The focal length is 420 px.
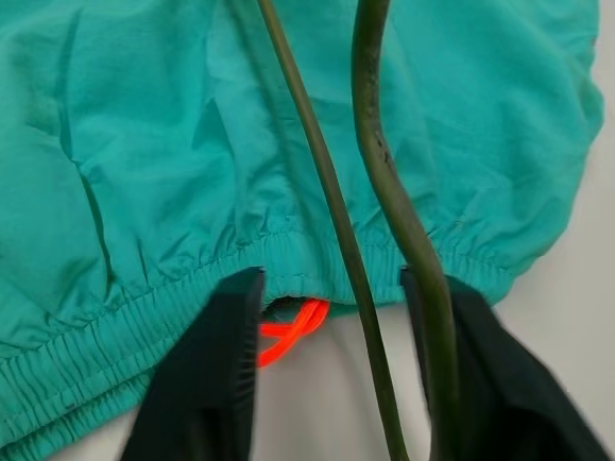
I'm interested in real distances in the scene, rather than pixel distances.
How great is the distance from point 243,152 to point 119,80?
55 mm

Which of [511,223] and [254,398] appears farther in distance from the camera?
[511,223]

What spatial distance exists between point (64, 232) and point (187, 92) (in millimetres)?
70

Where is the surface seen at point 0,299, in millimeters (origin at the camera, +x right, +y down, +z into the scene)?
(-91, 20, 118)

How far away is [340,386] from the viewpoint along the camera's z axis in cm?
15.7

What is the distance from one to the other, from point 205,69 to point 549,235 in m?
0.149

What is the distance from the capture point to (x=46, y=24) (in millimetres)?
146

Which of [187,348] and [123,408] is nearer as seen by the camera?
[187,348]

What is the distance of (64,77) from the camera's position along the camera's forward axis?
14.5 cm

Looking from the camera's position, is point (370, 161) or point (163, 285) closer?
point (370, 161)

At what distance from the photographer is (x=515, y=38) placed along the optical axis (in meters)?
0.198

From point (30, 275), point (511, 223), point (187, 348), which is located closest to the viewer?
point (187, 348)

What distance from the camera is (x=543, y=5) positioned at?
237 mm

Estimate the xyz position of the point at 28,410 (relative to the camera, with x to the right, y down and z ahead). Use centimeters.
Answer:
(-7.9, 5.1, 11.3)

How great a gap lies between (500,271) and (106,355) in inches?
5.67

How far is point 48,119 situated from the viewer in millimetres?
139

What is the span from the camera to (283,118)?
157 mm

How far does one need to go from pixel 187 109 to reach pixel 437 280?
12.2cm

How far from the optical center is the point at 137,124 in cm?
15.0

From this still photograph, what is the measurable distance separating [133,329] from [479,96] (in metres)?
0.177

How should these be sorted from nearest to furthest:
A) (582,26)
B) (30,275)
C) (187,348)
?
1. (187,348)
2. (30,275)
3. (582,26)

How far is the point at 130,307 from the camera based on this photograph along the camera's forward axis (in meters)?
0.126

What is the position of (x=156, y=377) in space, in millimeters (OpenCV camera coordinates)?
(-24, 23, 64)
